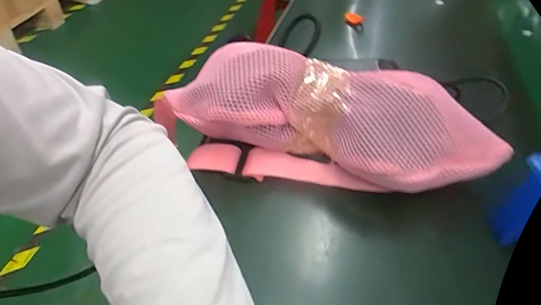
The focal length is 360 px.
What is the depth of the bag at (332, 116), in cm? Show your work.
Edge pixels: (165, 94), (510, 158)
Actual size ≈ 30.4 cm
Apparent size = √((510 − 165)² + (158 − 94)²) = 351 px
Depth = focal length × actual size ÷ apparent size = 360 × 30.4 ÷ 351 = 31.2 cm
